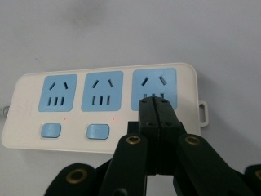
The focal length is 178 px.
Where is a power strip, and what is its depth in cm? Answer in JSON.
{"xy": [100, 107], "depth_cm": 14.1}
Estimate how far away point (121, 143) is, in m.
0.070
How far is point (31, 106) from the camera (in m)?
0.156
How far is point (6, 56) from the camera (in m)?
0.228
